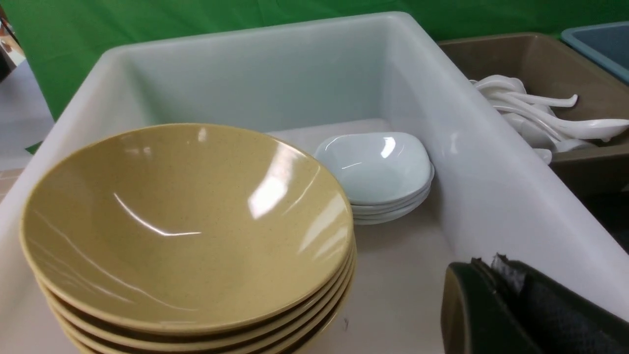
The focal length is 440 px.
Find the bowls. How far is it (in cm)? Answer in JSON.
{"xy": [187, 221], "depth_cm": 38.4}
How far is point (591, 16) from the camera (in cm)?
65.5
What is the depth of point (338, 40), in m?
0.592
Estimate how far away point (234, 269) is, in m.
0.356
